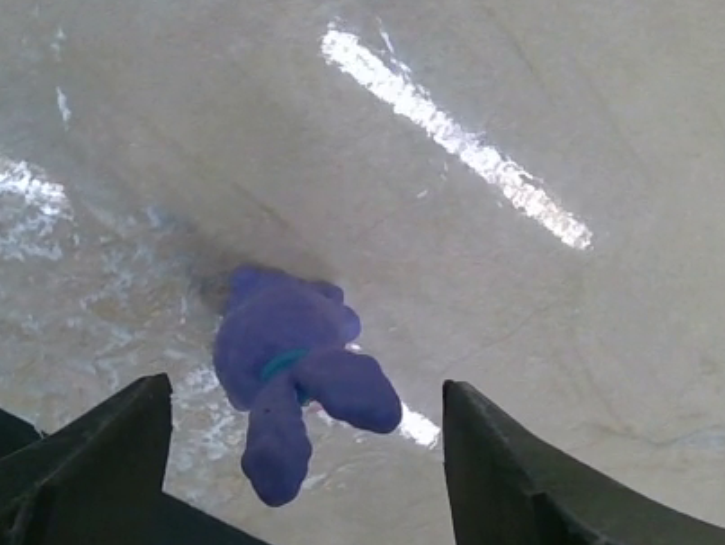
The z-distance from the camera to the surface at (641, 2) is 22.9 cm.
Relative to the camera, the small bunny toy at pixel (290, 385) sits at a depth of 15.1 cm.
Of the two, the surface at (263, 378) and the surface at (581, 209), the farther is the surface at (581, 209).
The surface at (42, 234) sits 20.7 cm from the camera.
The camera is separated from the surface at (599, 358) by 25.8 cm.
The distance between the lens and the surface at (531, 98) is 22.9 cm.
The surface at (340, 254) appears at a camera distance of 22.8 cm.
